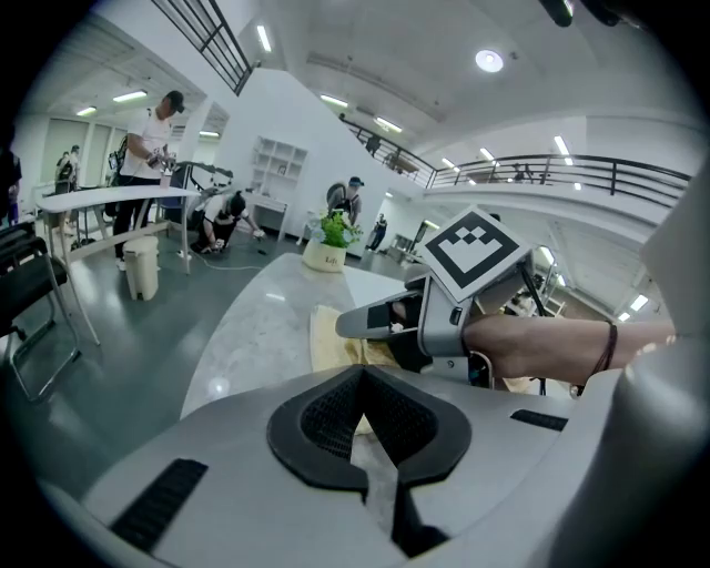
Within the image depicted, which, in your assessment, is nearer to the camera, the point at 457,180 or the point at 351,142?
the point at 351,142

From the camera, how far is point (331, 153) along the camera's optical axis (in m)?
3.00

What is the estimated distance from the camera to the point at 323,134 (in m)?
2.77

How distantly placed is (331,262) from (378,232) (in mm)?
5943

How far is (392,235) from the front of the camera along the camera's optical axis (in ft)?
22.04

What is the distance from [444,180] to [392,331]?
6.56 metres

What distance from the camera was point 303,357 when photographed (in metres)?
0.20

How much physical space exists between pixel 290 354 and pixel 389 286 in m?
0.45

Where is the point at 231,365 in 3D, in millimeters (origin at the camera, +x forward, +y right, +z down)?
(144, -139, 90)

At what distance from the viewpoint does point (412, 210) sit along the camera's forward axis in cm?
643.1

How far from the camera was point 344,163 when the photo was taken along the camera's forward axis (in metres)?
3.16

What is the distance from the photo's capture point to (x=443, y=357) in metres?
0.12

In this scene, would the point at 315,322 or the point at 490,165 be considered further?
the point at 490,165

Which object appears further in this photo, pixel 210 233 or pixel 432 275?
pixel 210 233

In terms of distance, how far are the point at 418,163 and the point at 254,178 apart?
545.8cm

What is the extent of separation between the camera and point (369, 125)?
604.5 centimetres

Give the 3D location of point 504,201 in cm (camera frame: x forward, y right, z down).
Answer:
(248.0, 279.6, -157.8)

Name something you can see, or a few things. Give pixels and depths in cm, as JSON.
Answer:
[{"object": "pants", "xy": [331, 338], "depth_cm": 22.8}]
